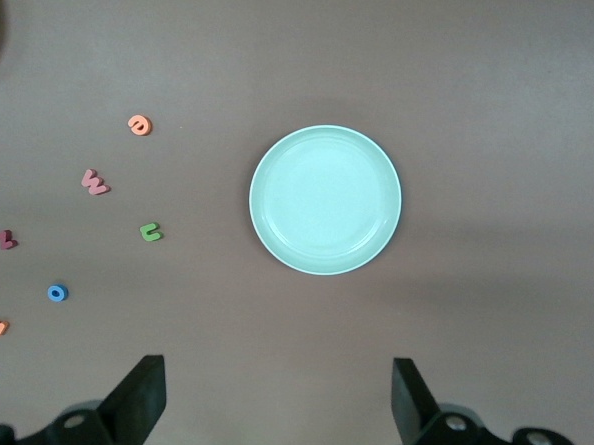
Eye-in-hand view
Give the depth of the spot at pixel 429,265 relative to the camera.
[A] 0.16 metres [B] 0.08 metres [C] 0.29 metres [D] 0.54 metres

[D] 0.54 metres

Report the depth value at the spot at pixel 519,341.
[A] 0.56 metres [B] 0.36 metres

[A] 0.56 metres

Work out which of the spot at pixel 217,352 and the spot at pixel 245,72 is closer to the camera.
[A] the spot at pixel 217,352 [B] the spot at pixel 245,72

[B] the spot at pixel 245,72

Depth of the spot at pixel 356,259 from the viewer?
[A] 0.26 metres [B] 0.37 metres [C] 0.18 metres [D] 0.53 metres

[D] 0.53 metres

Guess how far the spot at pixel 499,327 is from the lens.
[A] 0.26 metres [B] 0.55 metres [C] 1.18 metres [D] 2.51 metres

[B] 0.55 metres

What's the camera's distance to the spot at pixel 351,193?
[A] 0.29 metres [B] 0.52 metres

[B] 0.52 metres

